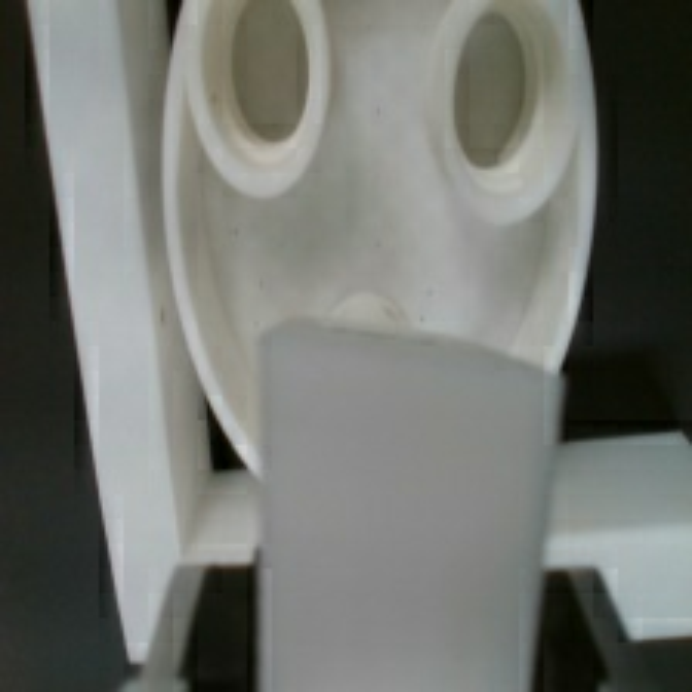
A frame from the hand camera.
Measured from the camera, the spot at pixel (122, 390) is 0.13 m away.
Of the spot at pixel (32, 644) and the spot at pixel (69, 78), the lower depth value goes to the spot at pixel (69, 78).
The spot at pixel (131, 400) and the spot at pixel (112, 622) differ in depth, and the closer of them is the spot at pixel (131, 400).
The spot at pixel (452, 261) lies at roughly 0.14 m from the camera.
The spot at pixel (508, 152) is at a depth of 0.13 m.
